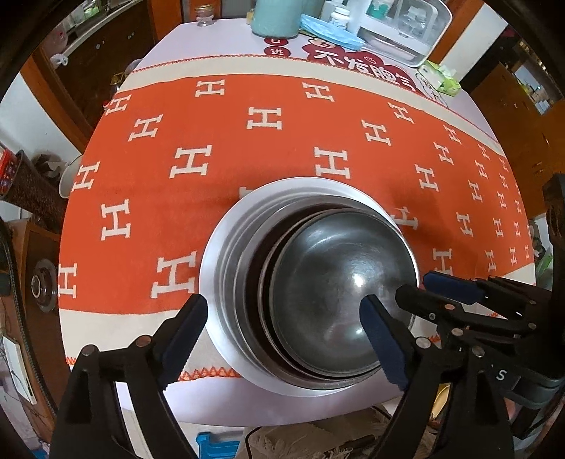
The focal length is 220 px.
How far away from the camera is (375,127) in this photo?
0.960 feet

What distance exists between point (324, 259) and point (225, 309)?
10.3cm

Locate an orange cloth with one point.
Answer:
(247, 159)

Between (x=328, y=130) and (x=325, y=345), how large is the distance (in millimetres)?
266

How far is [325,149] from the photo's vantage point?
0.26 m

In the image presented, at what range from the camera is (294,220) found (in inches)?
5.73

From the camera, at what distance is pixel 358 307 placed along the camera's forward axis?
135 millimetres

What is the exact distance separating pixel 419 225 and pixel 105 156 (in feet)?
1.49

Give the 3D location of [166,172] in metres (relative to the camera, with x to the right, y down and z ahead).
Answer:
(-0.135, -0.078, 0.223)

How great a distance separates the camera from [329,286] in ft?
0.44

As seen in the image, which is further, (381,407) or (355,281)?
(381,407)

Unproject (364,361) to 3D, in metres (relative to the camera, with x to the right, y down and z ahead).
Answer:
(0.057, 0.084, 0.125)

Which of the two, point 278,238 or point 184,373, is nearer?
point 278,238

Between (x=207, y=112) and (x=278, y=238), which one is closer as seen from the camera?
(x=278, y=238)

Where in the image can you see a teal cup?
(275, 17)

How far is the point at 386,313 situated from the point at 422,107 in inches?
19.88

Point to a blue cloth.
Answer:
(328, 31)

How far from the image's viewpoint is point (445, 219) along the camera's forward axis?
27.0 cm

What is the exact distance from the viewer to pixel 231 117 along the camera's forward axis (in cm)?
25.5

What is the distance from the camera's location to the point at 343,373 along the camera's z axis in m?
0.12

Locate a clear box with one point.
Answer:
(405, 28)

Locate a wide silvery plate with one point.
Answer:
(211,268)

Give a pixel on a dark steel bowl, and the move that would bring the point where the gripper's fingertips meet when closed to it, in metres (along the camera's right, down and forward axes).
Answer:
[339,282], offset (0.038, -0.006, 0.006)
